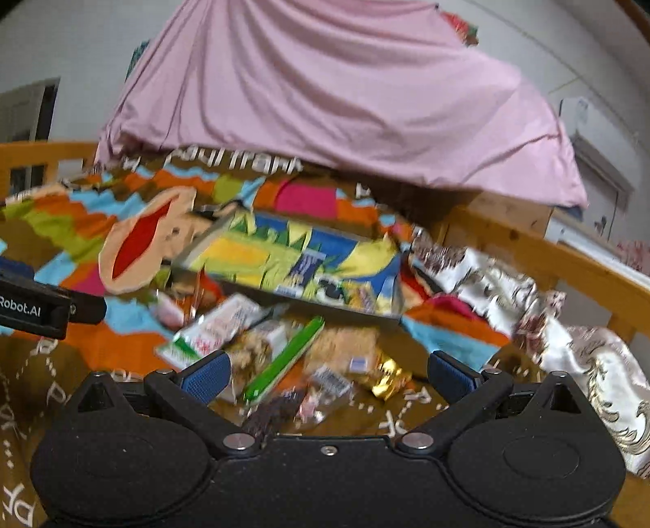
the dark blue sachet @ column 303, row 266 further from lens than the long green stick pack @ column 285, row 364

yes

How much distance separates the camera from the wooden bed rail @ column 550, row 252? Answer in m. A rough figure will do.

0.43 m

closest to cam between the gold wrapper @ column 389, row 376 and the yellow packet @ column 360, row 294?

the gold wrapper

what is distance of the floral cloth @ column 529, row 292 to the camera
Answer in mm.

388 mm

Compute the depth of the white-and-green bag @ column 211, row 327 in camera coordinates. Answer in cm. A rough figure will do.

33 cm

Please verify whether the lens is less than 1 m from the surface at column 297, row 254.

yes

